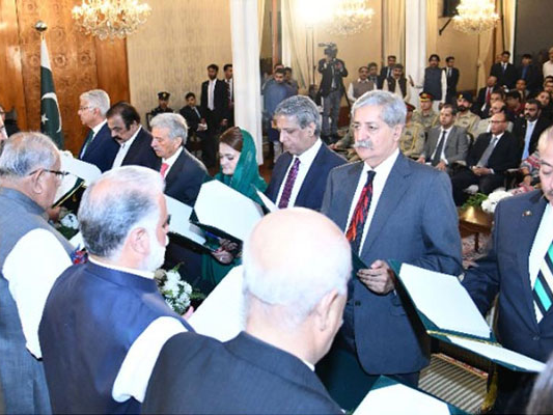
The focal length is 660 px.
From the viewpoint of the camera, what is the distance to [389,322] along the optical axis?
2.70 metres

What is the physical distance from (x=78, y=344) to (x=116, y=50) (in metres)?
10.1

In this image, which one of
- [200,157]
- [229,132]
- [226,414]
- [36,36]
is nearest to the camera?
[226,414]

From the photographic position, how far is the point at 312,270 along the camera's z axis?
1.21 metres

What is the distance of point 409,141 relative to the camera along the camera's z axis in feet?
30.8

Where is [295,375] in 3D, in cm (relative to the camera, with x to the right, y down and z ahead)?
(3, 30, 118)

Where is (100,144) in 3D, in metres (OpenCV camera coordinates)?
(-1.39, -0.49, 5.17)

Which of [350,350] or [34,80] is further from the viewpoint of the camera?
[34,80]

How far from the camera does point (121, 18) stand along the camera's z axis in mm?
9680

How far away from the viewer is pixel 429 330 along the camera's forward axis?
175 cm

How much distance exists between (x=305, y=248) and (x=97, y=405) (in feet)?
2.43

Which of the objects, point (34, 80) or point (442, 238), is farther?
point (34, 80)

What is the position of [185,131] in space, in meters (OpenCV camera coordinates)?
(-0.61, -0.51, 4.42)

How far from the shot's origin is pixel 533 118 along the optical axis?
29.1 feet

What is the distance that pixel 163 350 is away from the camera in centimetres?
136

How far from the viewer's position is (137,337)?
1599 mm

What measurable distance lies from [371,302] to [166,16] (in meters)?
10.3

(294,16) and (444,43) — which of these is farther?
(444,43)

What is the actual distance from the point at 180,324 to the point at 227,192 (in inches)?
62.2

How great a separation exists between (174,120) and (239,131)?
64 cm

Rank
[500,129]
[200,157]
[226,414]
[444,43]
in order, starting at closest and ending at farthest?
[226,414] < [500,129] < [200,157] < [444,43]

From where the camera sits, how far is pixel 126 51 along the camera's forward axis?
11185 mm

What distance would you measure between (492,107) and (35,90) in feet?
22.1
